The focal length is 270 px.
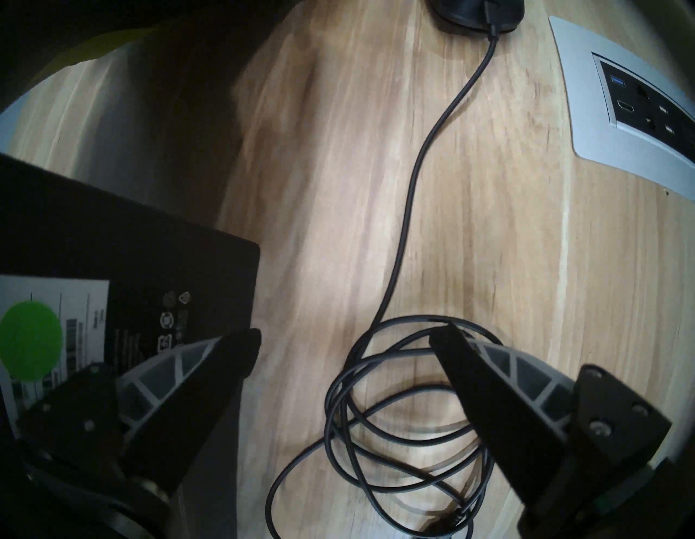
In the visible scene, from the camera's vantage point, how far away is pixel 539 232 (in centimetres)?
12.6

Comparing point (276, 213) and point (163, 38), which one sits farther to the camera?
point (163, 38)

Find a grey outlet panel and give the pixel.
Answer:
[620, 93]

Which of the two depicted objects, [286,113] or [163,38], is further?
[163,38]

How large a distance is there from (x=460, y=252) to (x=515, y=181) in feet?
0.159

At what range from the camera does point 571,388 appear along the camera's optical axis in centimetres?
5.6

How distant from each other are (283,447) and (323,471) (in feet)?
0.087

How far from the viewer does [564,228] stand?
124mm

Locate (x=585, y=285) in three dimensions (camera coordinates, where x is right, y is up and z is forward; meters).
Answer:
(0.126, -0.012, 0.119)

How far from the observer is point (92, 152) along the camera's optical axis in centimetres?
18.8

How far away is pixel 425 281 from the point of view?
5.27 inches

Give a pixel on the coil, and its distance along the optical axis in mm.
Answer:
(394, 414), 131 mm

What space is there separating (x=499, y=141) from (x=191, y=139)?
19.2 cm

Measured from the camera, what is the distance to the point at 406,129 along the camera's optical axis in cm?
14.2

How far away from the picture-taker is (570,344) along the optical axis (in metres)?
0.118

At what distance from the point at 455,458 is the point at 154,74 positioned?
0.343m

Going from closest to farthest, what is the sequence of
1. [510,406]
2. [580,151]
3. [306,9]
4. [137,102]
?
[510,406]
[580,151]
[306,9]
[137,102]

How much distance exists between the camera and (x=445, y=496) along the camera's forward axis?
122 mm

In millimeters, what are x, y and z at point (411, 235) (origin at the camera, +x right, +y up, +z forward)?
(35, 14, 137)

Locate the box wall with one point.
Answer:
[131, 271]
